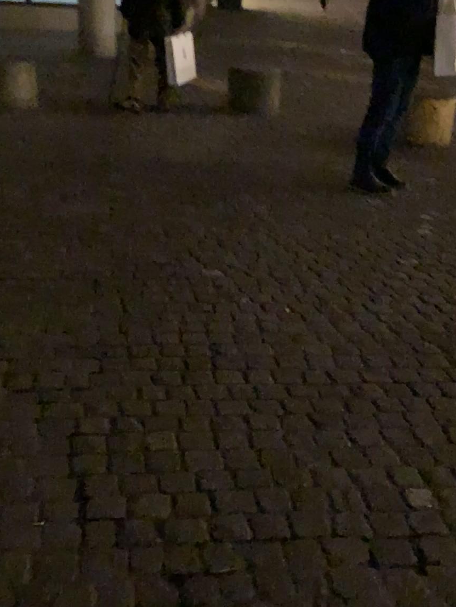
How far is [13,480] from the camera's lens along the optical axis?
2178mm

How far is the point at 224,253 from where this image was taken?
4075mm

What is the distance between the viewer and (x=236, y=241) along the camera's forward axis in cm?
426

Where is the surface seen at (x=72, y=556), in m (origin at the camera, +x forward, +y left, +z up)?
(1.90, 0.35, -0.58)

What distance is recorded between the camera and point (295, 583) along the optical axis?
185cm

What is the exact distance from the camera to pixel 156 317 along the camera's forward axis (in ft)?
10.7

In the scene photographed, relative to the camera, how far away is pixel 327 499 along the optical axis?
217cm

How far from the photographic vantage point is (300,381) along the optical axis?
2814 mm

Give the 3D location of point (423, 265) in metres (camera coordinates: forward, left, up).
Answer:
(4.08, -0.94, 0.18)

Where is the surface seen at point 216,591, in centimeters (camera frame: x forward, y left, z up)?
(181, 3, -63)

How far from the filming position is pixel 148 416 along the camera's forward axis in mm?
2530

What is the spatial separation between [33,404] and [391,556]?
1.18 metres

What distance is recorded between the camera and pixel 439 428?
2.57 metres
